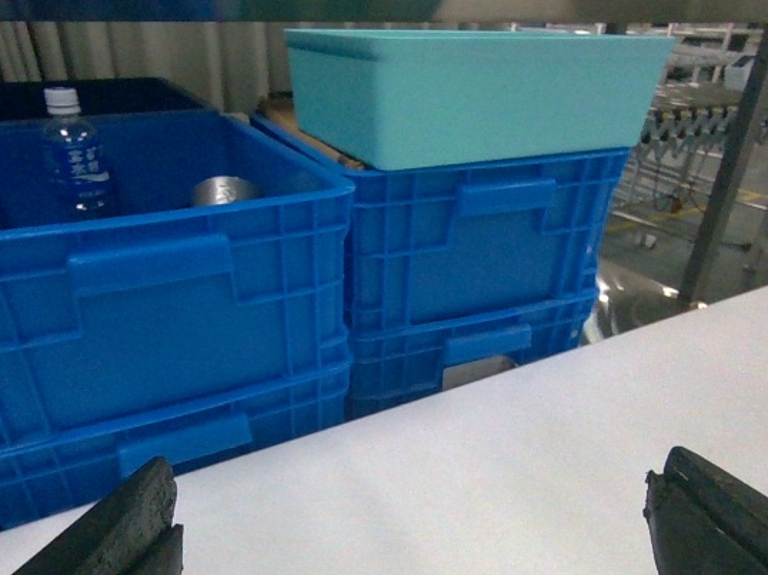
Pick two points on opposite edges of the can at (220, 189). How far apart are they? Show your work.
Real span ≈ 6.2 cm
Opposite edges: (195, 193), (254, 186)
Span in the image = √((254 - 195)² + (193 - 186)²) = 59 px
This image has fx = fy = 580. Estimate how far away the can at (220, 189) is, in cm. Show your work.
Distance = focal length × real span / span in the image = 580 × 6.2 / 59 = 60.9 cm
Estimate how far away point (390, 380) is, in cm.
59.4
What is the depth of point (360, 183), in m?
0.48
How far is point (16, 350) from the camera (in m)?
0.38
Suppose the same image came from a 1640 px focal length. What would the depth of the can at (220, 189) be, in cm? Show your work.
Distance = focal length × real span / span in the image = 1640 × 6.2 / 59 = 172.3 cm
